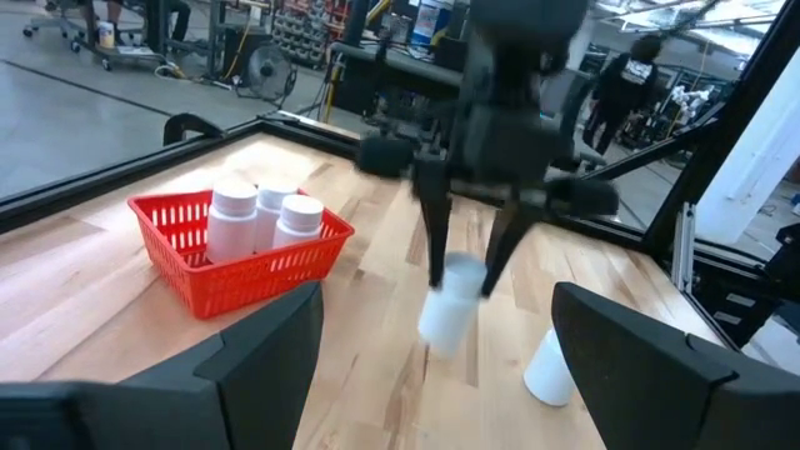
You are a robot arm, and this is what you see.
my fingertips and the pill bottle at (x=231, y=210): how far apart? Looks like 275 mm.
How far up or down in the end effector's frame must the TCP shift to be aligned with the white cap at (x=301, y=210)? Go 47 mm down.
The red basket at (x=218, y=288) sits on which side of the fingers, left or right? Pretty sure it's left.
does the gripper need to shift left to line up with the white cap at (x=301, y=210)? yes
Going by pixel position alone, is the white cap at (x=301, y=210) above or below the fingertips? In the picture, the white cap at (x=301, y=210) is above the fingertips.
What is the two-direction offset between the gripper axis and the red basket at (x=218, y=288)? It's 145 mm left and 85 mm down.
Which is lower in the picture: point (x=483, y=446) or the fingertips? In the picture, point (x=483, y=446) appears lower than the fingertips.
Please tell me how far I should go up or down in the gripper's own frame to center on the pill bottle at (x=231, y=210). Move 45 mm down.
